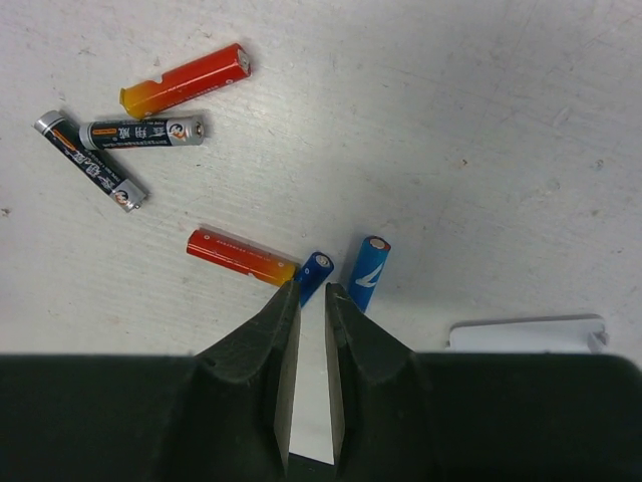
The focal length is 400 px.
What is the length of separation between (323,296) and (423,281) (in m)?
0.042

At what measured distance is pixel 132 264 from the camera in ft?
0.573

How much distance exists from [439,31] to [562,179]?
0.063m

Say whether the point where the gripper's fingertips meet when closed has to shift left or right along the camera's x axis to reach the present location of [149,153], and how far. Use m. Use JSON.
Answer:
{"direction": "left", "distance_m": 0.059}

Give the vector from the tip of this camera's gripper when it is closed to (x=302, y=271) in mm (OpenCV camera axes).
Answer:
(-4, -6, 10)

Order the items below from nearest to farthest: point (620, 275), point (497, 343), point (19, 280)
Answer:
point (620, 275), point (497, 343), point (19, 280)

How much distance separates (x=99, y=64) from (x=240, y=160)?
0.182 ft

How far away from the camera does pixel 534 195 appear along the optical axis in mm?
134

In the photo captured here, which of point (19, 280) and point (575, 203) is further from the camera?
point (19, 280)

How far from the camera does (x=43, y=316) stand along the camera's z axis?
20.1cm

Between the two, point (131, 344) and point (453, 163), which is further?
point (131, 344)

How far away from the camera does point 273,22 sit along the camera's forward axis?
118mm

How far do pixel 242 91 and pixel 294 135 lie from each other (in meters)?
0.022

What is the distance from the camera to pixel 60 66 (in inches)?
5.25

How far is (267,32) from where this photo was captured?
119 mm

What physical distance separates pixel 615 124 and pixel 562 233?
0.128 feet

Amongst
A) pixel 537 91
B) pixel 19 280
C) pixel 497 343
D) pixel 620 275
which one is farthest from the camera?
pixel 19 280

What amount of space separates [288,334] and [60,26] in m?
0.123

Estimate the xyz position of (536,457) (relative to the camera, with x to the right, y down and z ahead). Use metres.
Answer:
(0.016, 0.016, 0.029)

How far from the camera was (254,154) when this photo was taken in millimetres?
140

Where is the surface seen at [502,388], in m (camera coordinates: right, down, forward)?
(0.015, 0.012, 0.032)

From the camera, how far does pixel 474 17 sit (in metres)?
0.110

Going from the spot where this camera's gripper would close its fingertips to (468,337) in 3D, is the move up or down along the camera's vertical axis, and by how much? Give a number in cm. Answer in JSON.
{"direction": "down", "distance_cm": 2.3}

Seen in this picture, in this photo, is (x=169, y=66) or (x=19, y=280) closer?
(x=169, y=66)

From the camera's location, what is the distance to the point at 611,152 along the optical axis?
0.124 metres

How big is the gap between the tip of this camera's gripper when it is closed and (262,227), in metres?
0.031

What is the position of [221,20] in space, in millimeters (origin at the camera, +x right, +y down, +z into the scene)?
(-30, -67, 119)
